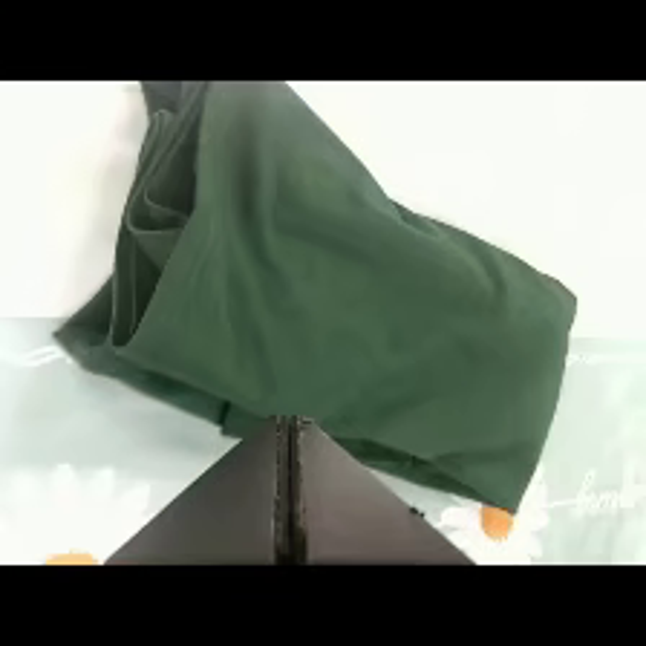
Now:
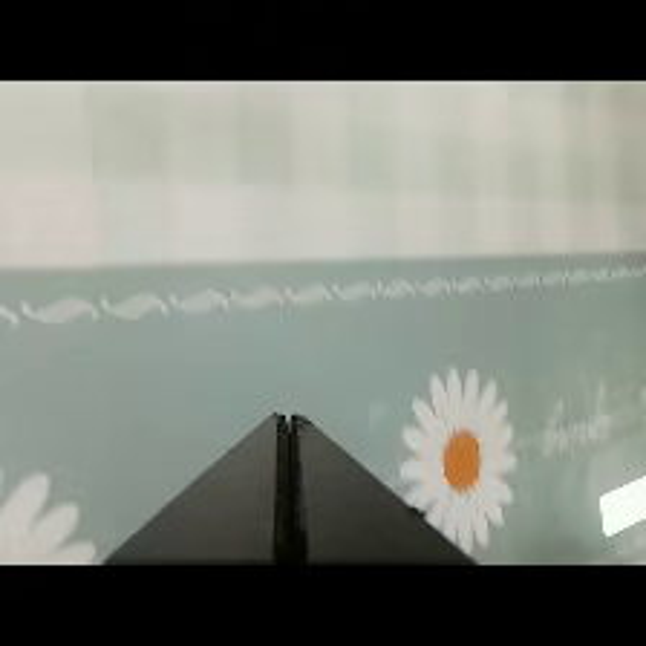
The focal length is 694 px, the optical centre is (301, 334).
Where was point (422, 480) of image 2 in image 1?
[461, 528]
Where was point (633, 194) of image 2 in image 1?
out of view
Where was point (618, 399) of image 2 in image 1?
out of view
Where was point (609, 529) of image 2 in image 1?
out of view
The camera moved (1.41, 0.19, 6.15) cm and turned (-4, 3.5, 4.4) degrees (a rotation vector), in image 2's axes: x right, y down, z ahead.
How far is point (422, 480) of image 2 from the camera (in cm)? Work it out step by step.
In image 1: (461, 528)
Lens distortion: small
Corrected for the turn = (461, 528) rotated by (4, -3.5, -4.4) degrees = (427, 464)
Shift in y = 464 − 480 = -16 px
Pixels from centre = 464 − 334 = 130 px
Depth = (focal length × move down − pixels from centre × move ahead) / shift = (694 × 0.19 − 130 × 6.15) / (-16) = (131.86 − 799.5) / (-16) = -667.64 / (-16) = 41.7 cm
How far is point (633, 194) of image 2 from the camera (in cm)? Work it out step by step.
In image 1: out of view, so can't triangulate
Depth by eye ≈ 58.9 cm
